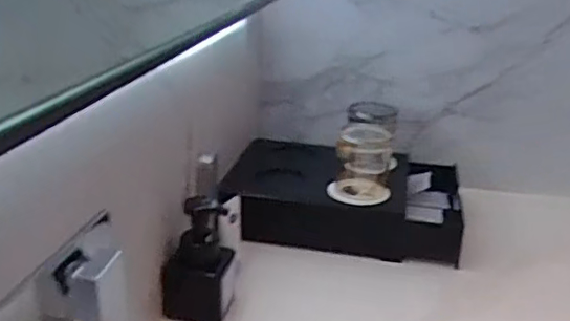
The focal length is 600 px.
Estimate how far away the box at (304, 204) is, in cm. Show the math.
Opposite edges: (218, 192), (463, 217)
Actual size: about 37.4 cm
Size in pixels = sqrt((463 - 218)^2 + (217 - 192)^2) = 246 px
Distance from the camera = focal length * actual size / size in pixels = 600 * 37.4 / 246 = 91.2 cm
